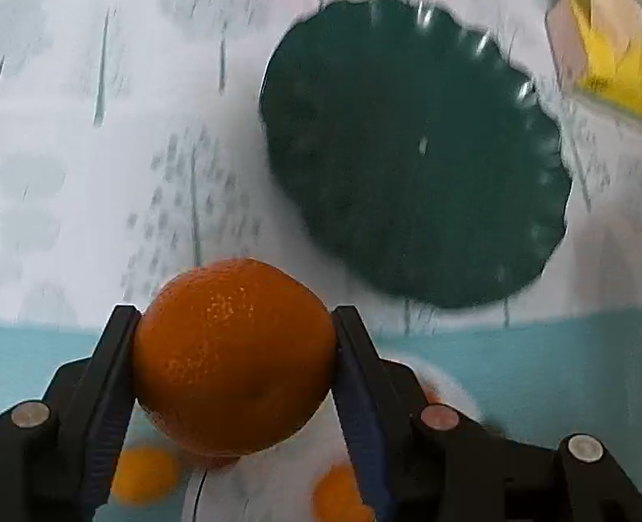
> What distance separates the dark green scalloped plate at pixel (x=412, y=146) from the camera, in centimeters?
34.8 cm
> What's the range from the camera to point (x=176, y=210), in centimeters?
29.4 cm
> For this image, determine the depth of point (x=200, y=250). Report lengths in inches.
11.5 in
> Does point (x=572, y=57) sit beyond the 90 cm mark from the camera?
no
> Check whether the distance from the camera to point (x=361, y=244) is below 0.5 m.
yes
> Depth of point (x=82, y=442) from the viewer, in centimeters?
6.9 cm
